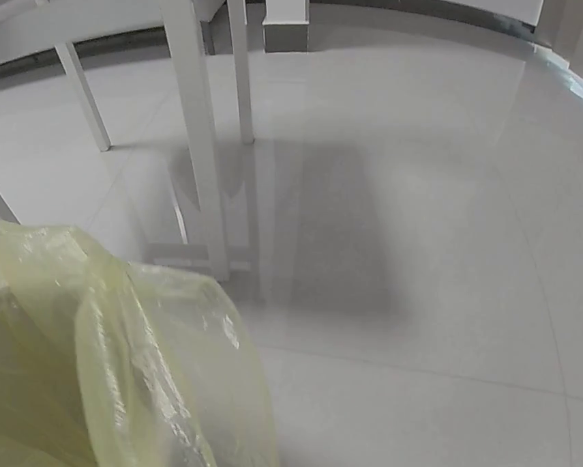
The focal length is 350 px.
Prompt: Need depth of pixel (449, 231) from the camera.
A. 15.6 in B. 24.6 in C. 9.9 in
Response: B

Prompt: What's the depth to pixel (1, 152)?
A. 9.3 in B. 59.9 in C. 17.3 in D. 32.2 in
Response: D

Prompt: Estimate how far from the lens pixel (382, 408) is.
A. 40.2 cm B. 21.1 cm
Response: A

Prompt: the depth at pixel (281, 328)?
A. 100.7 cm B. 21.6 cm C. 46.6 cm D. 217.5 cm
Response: C

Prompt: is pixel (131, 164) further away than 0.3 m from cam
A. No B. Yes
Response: B

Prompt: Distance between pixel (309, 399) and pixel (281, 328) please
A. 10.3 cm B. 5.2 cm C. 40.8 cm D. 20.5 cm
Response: A

